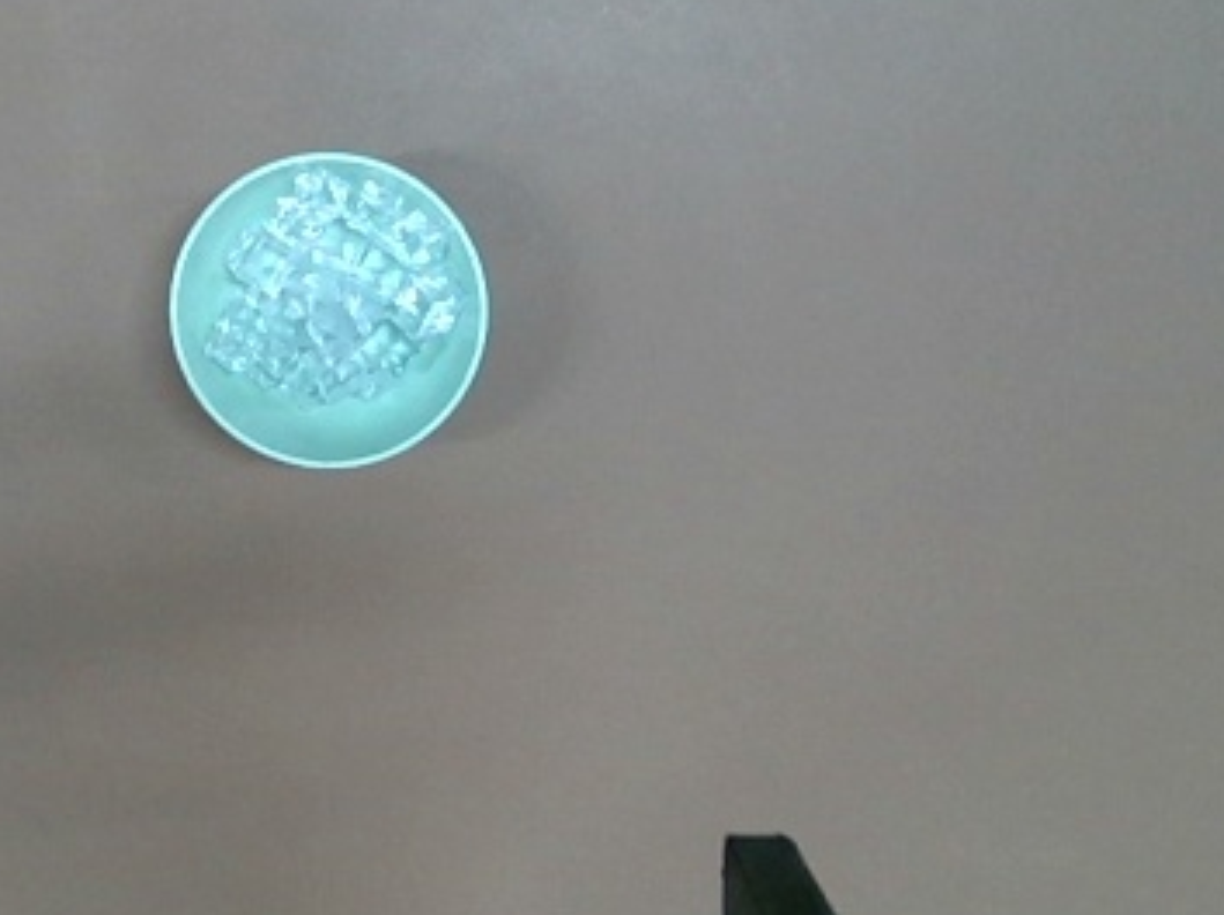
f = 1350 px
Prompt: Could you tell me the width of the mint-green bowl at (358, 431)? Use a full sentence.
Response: The real width of the mint-green bowl at (358, 431) is roughly 13.5 cm.

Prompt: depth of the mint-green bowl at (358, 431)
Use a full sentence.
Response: Measured from the camera, the mint-green bowl at (358, 431) is 59.5 cm away.

